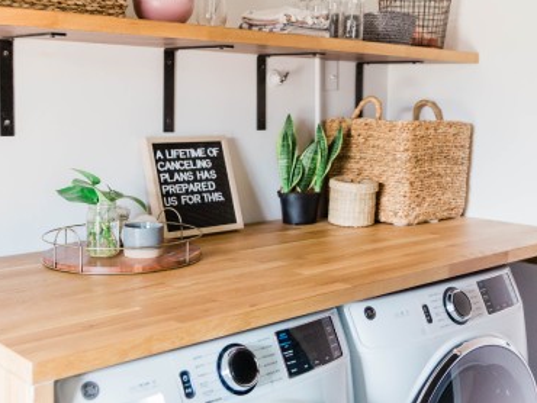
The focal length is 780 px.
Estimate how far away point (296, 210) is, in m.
2.395
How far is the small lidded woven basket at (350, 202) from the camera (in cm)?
239.6
